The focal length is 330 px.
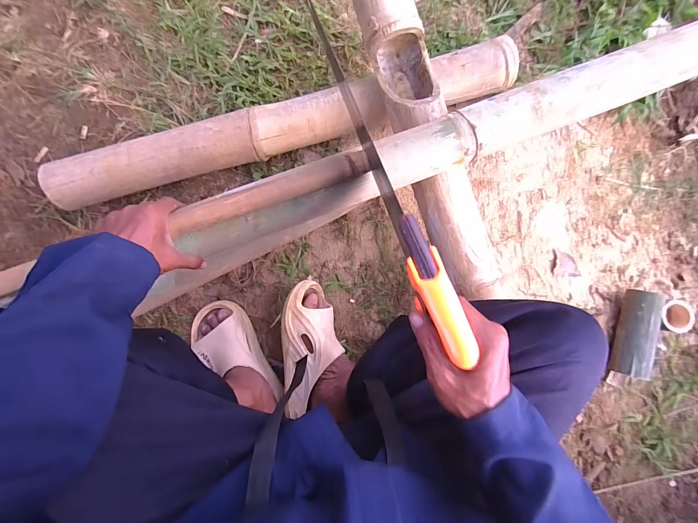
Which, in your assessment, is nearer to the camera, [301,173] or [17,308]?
[17,308]

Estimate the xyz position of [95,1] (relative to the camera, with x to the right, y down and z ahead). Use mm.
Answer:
(-478, -491, 621)

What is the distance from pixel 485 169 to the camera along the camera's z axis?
672mm

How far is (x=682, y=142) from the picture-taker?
69.2cm

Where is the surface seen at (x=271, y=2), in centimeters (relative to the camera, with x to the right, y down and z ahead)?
(-15.2, -50.8, 64.6)

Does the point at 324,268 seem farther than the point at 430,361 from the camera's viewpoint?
Yes

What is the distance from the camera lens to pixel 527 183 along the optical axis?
2.220 feet

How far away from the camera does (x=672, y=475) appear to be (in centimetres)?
65.2

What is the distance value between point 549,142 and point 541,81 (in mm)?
282

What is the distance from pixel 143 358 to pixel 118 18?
0.647 metres

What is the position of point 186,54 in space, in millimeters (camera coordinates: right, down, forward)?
(-315, -401, 637)

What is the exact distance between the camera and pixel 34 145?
63.0 centimetres

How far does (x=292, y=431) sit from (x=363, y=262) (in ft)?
1.229

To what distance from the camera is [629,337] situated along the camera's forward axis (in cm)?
62.1

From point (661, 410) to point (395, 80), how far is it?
0.824 metres

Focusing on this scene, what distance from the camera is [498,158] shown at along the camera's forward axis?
67.4cm

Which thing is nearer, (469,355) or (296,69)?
(469,355)

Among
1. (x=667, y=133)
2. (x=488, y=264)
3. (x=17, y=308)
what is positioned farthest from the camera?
(x=667, y=133)

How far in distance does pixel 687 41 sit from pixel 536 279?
0.406 meters

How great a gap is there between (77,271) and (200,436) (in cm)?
20.8

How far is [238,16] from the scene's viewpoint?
2.100ft

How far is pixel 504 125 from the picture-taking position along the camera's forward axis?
0.441 m

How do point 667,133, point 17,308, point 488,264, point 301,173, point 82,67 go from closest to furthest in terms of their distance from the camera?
point 17,308 < point 301,173 < point 488,264 < point 82,67 < point 667,133
